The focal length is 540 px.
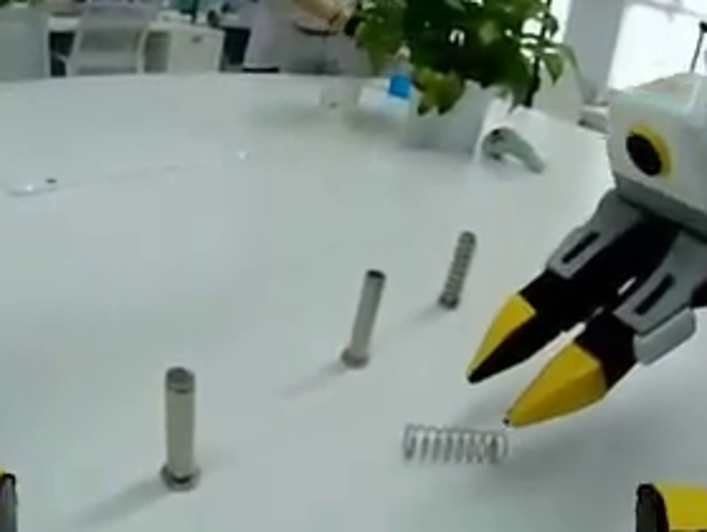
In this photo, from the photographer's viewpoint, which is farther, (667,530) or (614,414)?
(614,414)

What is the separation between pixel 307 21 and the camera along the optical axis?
142.5 cm

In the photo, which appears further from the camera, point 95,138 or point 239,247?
point 95,138

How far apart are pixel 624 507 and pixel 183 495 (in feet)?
0.696

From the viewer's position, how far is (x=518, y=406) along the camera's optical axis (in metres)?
0.231

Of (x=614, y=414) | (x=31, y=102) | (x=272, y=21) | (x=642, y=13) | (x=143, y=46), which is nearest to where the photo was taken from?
(x=614, y=414)

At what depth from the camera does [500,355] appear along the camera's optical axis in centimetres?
25.5

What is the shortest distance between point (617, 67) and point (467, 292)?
5.050 metres

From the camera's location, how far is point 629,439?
28.0 cm

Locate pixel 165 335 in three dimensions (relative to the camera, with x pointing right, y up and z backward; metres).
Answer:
(-0.109, -0.041, -0.297)

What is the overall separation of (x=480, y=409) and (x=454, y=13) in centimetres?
70.8

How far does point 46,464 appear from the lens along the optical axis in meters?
0.193

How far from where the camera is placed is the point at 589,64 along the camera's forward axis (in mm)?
4591

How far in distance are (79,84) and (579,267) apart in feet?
3.244

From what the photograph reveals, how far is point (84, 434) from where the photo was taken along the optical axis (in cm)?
21.5

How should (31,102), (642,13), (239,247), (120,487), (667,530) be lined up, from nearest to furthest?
1. (667,530)
2. (120,487)
3. (239,247)
4. (31,102)
5. (642,13)

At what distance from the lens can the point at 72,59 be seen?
2.519 meters

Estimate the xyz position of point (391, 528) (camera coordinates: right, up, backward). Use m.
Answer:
(0.016, -0.111, -0.208)

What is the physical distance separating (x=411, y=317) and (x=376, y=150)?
0.468 meters

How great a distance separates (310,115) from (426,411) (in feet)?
2.545

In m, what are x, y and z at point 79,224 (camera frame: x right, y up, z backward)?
(-0.223, 0.032, -0.396)

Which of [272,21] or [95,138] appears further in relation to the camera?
[272,21]

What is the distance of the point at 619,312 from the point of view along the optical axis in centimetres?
22.5
